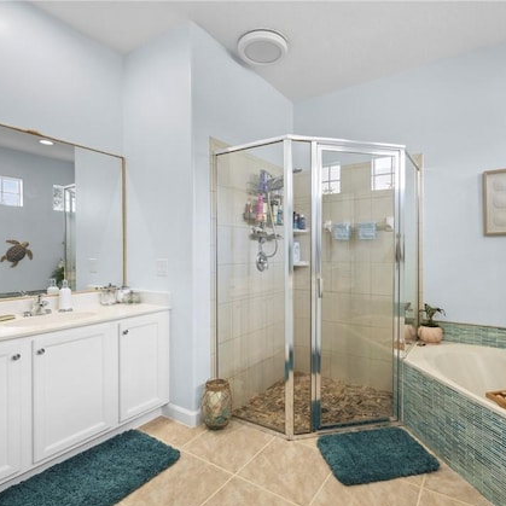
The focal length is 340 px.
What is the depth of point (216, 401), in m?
2.266
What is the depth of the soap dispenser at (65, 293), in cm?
228.3
